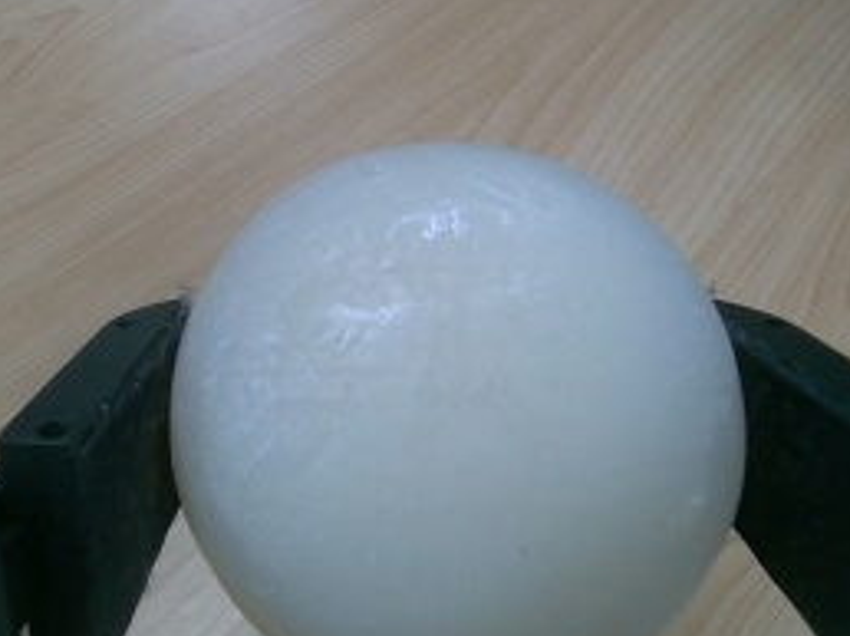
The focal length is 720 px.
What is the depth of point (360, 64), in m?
0.259
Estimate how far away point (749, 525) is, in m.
0.083
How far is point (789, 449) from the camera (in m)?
0.076
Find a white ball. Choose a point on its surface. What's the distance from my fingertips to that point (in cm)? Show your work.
Where the fingertips would meet: at (423, 351), depth ≈ 11.4 cm
White ball: at (462, 430), depth ≈ 6.7 cm
Ahead = object depth - fingertip depth = 6.7 - 11.4 = -4.7 cm
Right of the fingertips ≈ 0.0 cm
Down from the fingertips ≈ 0.4 cm
Distance = √(ahead² + right² + down²) = √((-4.7)² + 0.0² + 0.4²) = 4.7 cm
